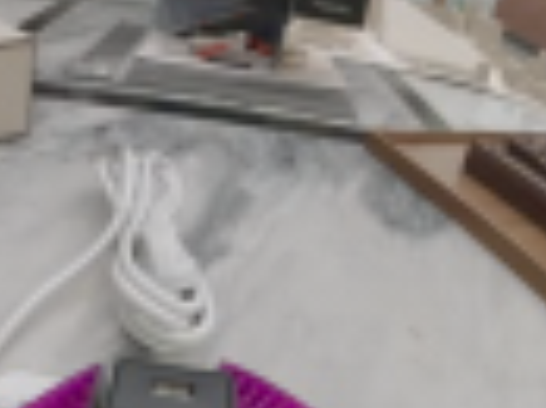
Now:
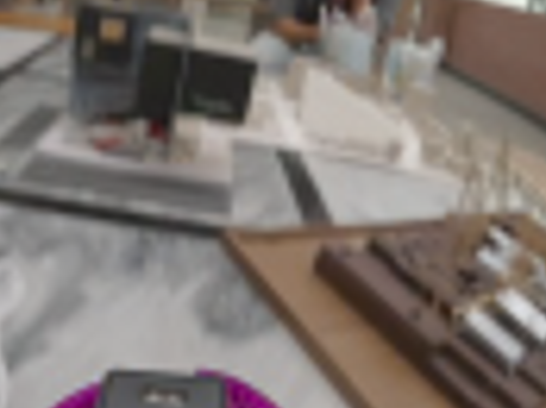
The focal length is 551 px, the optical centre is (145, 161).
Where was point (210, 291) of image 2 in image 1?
[373, 190]
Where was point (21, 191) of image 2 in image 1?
[135, 94]
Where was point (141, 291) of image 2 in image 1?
[304, 189]
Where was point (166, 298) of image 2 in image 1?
[332, 195]
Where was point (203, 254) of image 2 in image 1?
[351, 155]
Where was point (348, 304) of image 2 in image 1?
[506, 203]
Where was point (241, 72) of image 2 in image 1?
out of view
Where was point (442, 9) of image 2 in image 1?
out of view
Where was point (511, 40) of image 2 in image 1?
out of view
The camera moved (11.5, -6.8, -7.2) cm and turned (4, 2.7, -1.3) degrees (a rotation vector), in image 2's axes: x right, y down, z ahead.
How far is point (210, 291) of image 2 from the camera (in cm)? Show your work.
Same point in image 1: (373, 190)
Lens distortion: too large to triangulate
Estimated depth ≈ 53.6 cm
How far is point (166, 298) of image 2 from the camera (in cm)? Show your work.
Same point in image 1: (332, 195)
Lens distortion: too large to triangulate
Estimated depth ≈ 51.6 cm
